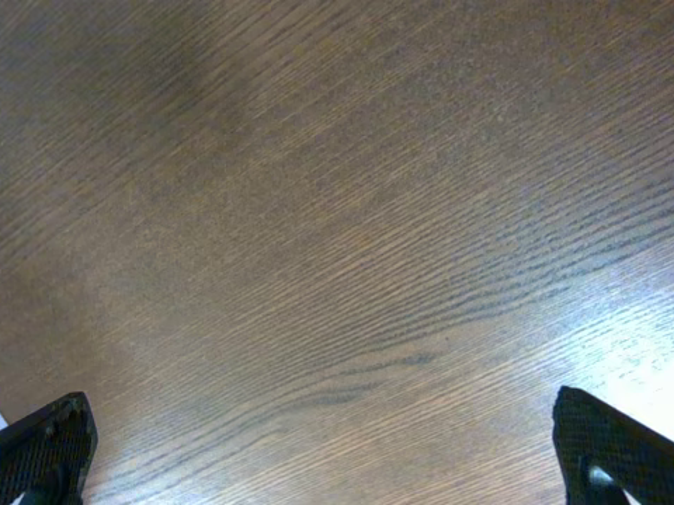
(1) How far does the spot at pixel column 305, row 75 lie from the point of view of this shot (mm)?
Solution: 231
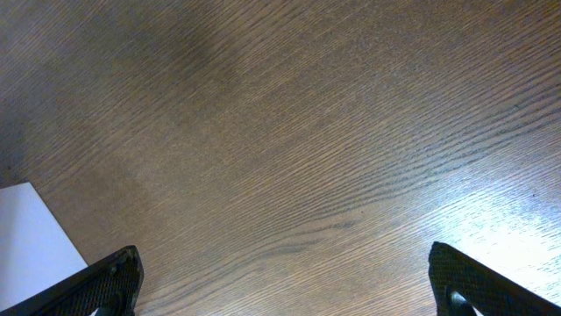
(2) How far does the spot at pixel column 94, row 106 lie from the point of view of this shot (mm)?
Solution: 266
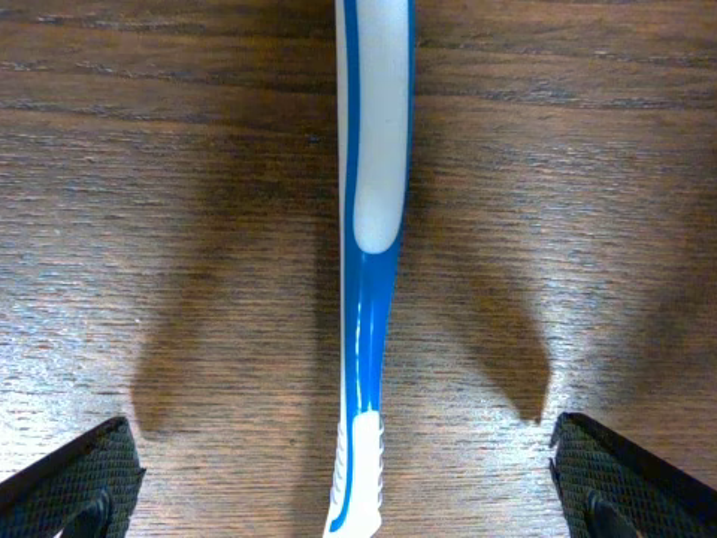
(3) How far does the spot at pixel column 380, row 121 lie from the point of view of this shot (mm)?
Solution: 63
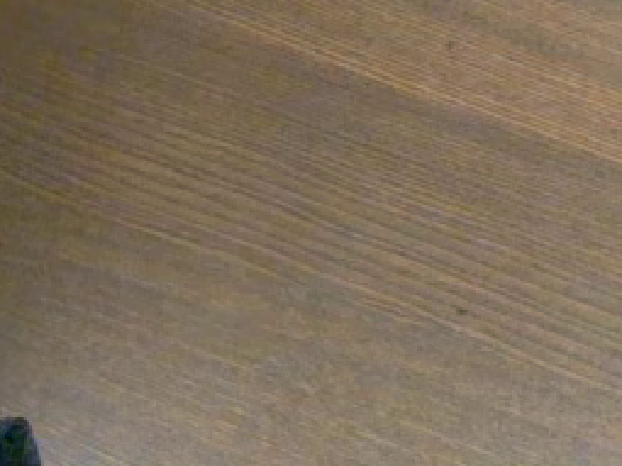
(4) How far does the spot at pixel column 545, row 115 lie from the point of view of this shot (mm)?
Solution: 368
